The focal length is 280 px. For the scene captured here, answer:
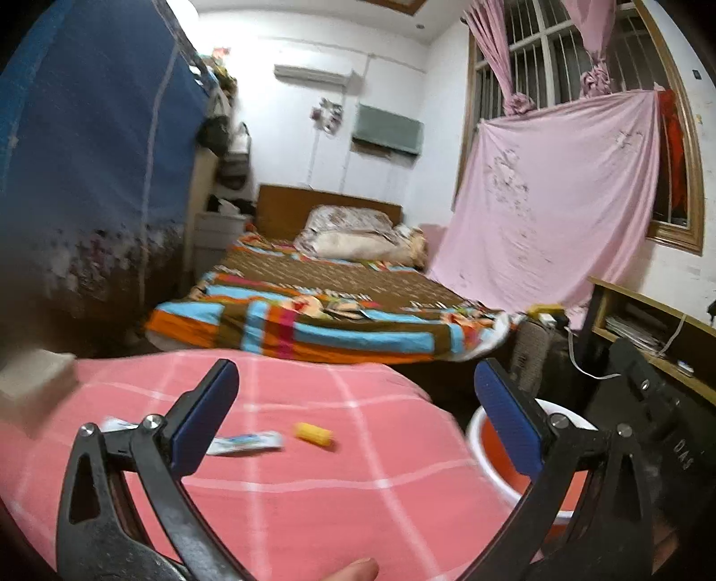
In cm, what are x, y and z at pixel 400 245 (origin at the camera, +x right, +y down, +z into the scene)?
(39.1, -32.8, 225.9)

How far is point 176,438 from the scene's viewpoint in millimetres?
56

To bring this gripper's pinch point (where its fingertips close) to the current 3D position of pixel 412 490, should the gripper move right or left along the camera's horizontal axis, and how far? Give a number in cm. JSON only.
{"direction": "right", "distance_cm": 4.9}

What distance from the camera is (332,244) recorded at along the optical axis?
2.080 m

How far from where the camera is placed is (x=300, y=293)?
104.6 centimetres

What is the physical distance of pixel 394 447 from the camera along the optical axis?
0.226m

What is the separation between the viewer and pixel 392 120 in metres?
2.457

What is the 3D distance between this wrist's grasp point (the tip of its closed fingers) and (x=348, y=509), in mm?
131

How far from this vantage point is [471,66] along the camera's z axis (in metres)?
1.609

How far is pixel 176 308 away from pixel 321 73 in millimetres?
2652

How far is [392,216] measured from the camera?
2.732 metres

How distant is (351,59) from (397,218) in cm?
188.9

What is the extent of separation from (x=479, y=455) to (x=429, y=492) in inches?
5.11

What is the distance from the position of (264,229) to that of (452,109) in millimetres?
2055

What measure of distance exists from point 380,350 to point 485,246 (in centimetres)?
117.6

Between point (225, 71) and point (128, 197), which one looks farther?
point (225, 71)

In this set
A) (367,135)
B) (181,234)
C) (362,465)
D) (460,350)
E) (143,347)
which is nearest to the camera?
(362,465)

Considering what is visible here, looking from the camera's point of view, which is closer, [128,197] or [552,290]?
[128,197]

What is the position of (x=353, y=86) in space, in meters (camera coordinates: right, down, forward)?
(0.005, -2.077, 2.342)

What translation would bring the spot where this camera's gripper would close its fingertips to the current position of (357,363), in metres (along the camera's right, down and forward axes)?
(0.011, 0.171, 0.574)

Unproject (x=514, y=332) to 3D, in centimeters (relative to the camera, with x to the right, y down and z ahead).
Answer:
(58.1, 17.2, 85.8)

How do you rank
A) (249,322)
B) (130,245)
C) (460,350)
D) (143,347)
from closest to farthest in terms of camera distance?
(249,322) → (460,350) → (130,245) → (143,347)

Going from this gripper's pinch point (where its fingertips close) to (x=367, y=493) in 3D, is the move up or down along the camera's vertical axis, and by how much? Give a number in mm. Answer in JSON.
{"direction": "down", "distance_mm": 129}

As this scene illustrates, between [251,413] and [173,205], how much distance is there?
5.102ft

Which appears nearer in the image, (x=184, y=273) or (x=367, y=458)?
(x=367, y=458)

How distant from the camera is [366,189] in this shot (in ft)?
8.758

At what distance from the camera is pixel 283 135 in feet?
7.692
